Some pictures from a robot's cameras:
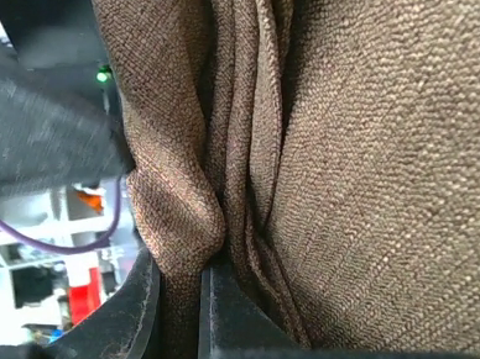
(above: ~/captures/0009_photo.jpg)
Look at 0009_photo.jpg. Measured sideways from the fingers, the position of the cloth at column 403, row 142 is 4 cm right.
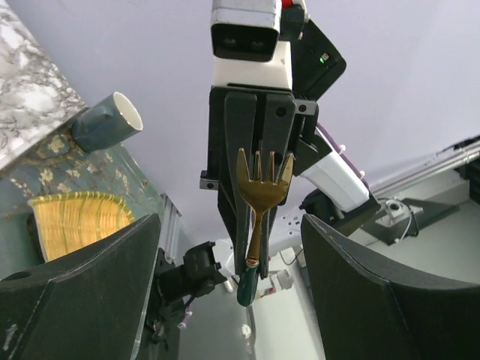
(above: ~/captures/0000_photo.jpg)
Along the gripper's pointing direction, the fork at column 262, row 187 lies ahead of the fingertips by 3 cm.
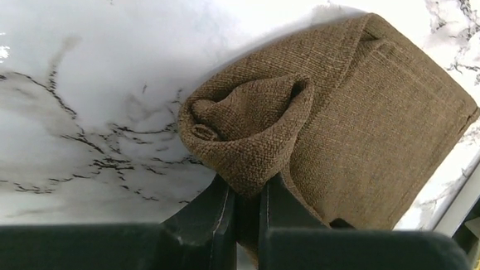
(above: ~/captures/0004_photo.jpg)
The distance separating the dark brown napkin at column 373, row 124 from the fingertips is 8 cm.
